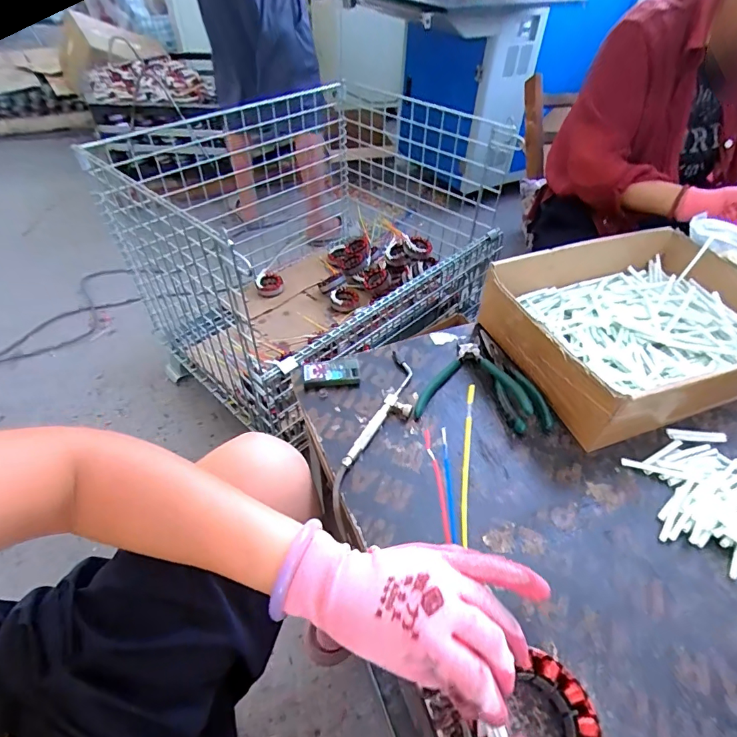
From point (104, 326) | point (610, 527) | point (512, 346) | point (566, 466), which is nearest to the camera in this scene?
point (610, 527)

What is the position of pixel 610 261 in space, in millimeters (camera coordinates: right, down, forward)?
(340, -151, 632)

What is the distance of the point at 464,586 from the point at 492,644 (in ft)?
0.11

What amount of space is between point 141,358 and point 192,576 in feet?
3.97

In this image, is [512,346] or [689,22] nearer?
[512,346]

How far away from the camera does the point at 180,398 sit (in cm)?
134.0

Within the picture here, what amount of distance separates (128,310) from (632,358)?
5.321 feet

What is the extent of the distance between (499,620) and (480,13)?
1.75 meters

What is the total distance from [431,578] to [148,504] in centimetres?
19.7

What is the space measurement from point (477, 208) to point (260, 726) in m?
1.25

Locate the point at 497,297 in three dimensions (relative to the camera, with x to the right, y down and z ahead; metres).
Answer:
(0.165, -0.091, 0.574)

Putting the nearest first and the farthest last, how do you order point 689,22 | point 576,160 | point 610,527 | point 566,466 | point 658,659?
point 658,659 → point 610,527 → point 566,466 → point 689,22 → point 576,160

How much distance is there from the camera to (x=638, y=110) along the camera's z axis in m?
0.86

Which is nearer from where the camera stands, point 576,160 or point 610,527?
point 610,527

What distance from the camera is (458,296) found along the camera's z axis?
124.6 centimetres

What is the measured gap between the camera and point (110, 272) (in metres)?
1.66

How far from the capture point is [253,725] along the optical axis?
74.9 centimetres

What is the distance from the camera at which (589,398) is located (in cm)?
44.5

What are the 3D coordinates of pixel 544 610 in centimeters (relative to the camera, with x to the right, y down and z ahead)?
(14.6, 20.1, 37.4)

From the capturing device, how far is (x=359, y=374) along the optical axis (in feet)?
1.78

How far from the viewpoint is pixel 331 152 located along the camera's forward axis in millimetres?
1513

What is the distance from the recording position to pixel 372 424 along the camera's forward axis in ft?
1.61

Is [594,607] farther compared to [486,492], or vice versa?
[486,492]
